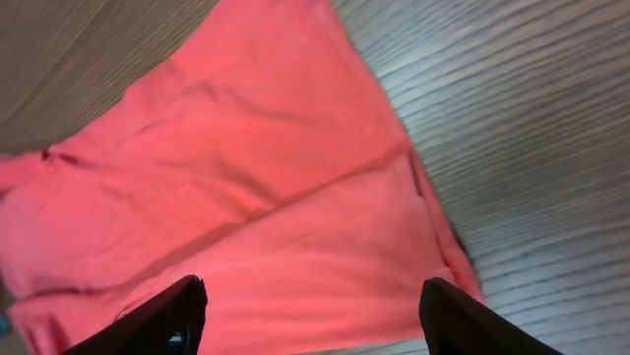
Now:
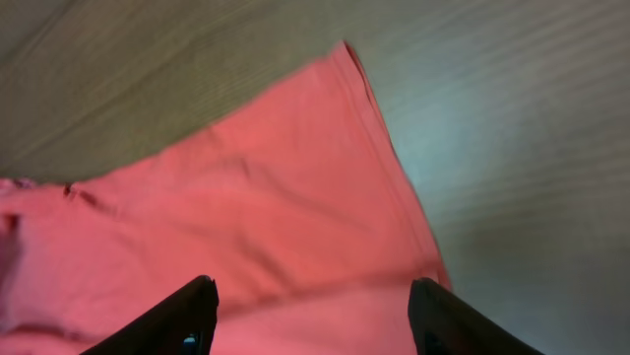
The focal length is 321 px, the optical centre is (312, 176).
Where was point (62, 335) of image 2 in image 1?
[77, 292]
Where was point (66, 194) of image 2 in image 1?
[45, 159]
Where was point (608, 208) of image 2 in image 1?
[560, 58]
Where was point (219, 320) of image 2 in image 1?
[215, 247]
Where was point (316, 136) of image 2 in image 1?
[274, 45]
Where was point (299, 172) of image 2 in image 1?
[264, 85]
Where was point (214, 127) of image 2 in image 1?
[171, 59]
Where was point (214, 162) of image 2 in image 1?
[180, 94]
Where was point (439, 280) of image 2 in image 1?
[410, 163]
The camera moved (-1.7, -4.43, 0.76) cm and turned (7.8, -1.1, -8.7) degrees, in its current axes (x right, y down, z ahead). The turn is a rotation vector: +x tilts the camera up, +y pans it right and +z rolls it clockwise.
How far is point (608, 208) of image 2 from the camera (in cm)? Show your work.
In image 1: (560, 58)
Lens distortion: small
Without the rotation = (560, 58) rotated by (-7.8, 1.1, 8.7) degrees = (573, 142)
Disparity in y = 142 - 208 = -66 px
Pixels from centre = 142 - 176 = -34 px
Depth = (focal length × move down - pixels from centre × move ahead) / disparity = (321 × (-4.43) - (-34) × 0.76) / (-66) = (-1422.03 - (-25.84)) / (-66) = -1396.19 / (-66) = 21.2 cm
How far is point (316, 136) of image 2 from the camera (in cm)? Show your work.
In image 1: (274, 45)
Lens distortion: small
Without the rotation = (274, 45) rotated by (-7.8, 1.1, 8.7) degrees = (298, 90)
Disparity in y = 90 - 136 = -46 px
Pixels from centre = 90 - 176 = -86 px
Depth = (focal length × move down - pixels from centre × move ahead) / disparity = (321 × (-4.43) - (-86) × 0.76) / (-46) = (-1422.03 - (-65.36)) / (-46) = -1356.67 / (-46) = 29.5 cm
